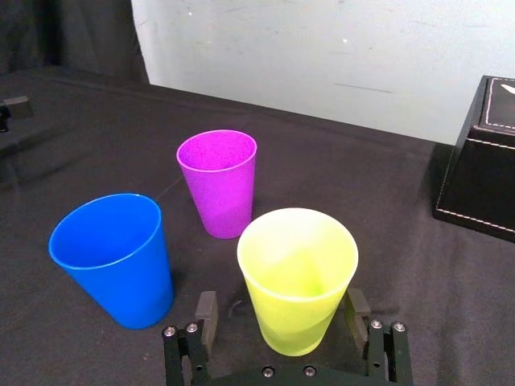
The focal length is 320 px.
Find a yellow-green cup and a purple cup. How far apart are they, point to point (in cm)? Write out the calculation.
Yellow-green cup: pixel (298, 255), depth ≈ 20.9 cm
Purple cup: pixel (217, 160), depth ≈ 28.9 cm
Offset across the image ≈ 9.6 cm
Depth offset = 28.9 - 20.9 = 8.0 cm
Straight-line distance = √(offset across the image² + depth offset²) = √(9.6² + 8.0²) = 12.5 cm
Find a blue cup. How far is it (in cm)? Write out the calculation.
Location: (108, 244)
Edge pixels: (79, 207), (172, 297)
Apparent size = √((172 - 79)² + (297 - 207)²) = 129 px
Real size ≈ 8.9 cm
Distance from the camera = focal length × real size / apparent size = 320 × 8.9 / 129 = 22.1 cm
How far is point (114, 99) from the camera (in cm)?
55.6
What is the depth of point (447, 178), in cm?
29.2
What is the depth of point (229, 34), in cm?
76.0
